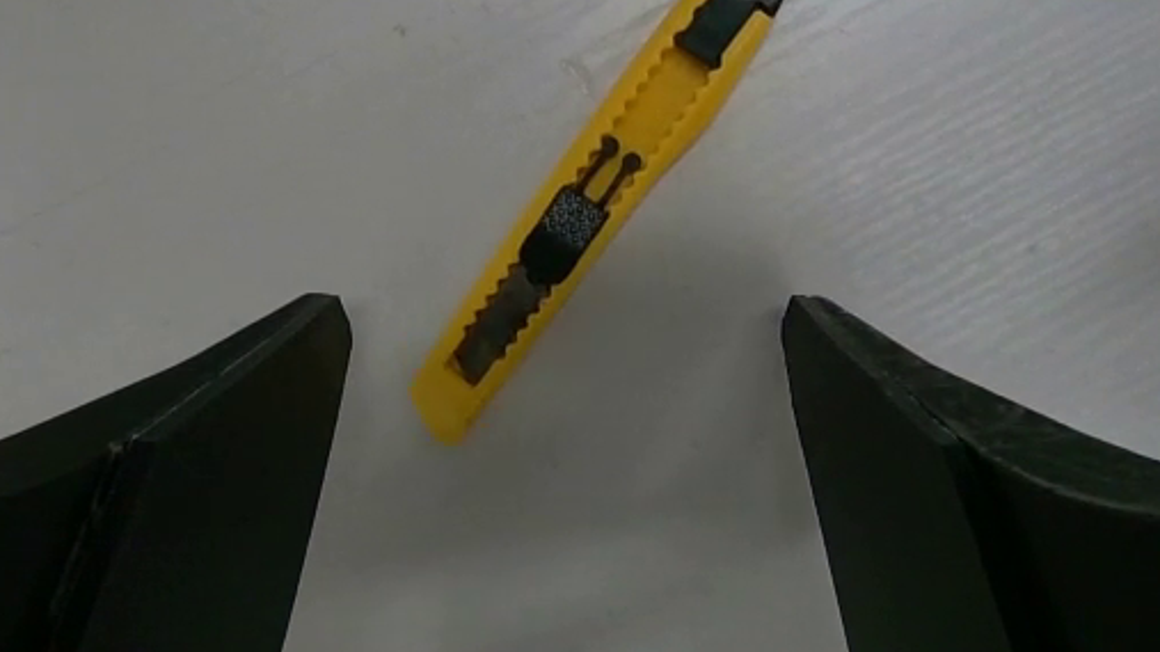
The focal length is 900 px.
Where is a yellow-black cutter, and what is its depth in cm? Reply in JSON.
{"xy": [673, 88], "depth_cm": 14.8}
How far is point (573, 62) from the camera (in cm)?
15.5
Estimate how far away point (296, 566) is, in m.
0.126
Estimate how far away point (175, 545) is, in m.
0.090
